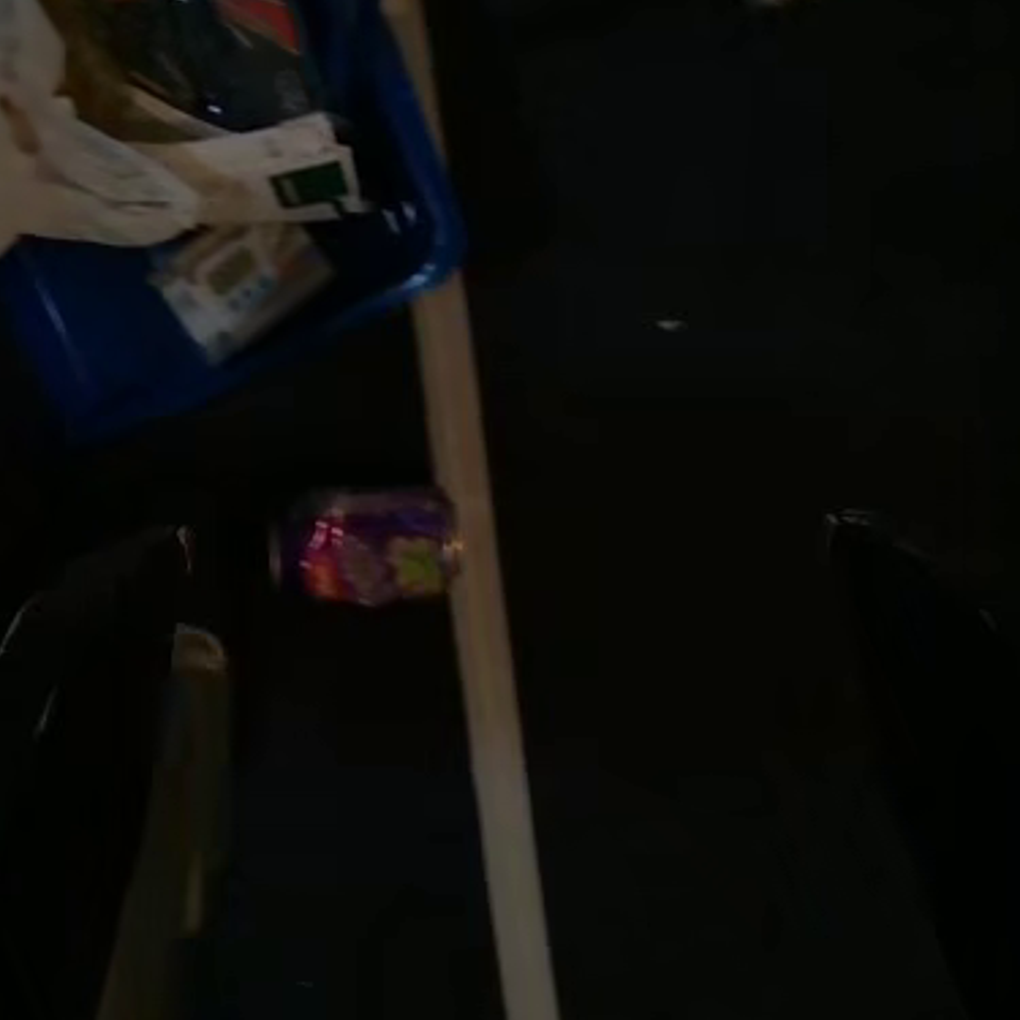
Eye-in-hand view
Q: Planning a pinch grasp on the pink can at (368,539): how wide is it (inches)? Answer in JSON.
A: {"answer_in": 2.2}
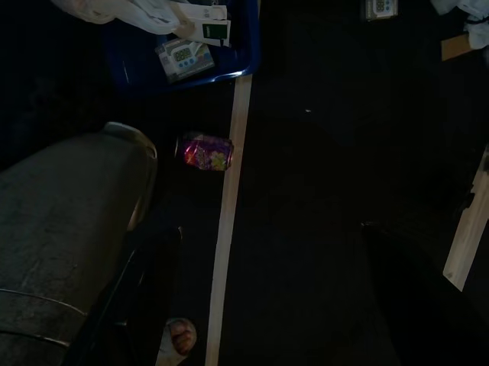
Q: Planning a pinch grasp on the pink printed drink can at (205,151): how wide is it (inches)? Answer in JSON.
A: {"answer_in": 2.3}
